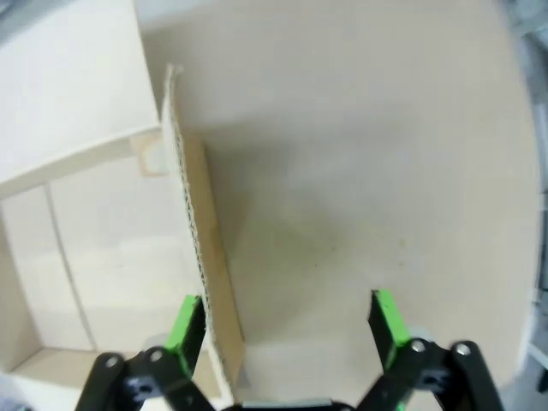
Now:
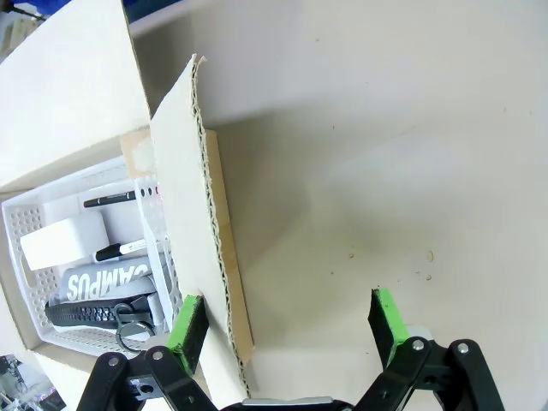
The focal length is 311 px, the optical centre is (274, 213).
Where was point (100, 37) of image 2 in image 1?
[108, 37]
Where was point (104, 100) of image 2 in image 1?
[108, 101]
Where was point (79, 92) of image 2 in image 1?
[79, 92]
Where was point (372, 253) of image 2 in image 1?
[352, 245]
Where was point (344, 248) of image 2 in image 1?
[327, 243]
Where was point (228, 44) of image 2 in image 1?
[216, 55]
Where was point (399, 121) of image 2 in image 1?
[372, 128]
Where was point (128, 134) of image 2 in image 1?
[138, 135]
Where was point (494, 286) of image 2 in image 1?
[458, 268]
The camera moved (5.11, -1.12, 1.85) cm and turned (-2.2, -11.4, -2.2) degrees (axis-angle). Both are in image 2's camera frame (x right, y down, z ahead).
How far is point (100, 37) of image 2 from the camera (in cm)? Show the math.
Same point in image 1: (108, 37)
Lens distortion: too large to triangulate
Estimated depth ~ 18.7 cm
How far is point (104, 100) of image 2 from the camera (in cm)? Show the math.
Same point in image 1: (108, 101)
Lens distortion: too large to triangulate
Estimated depth ~ 20.9 cm
